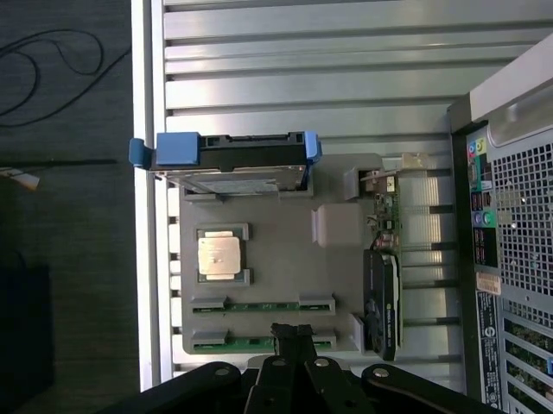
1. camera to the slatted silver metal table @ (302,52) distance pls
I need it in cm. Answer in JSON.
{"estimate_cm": 37.8}
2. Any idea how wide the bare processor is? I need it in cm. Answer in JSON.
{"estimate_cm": 4.4}
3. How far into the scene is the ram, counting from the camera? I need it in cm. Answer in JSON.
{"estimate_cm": 34.6}
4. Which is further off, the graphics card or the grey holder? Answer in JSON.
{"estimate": "grey holder"}
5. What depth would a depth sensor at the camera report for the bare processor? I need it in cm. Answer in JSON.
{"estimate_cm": 34.7}
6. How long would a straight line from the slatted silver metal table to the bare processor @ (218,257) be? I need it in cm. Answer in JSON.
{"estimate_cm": 24.4}
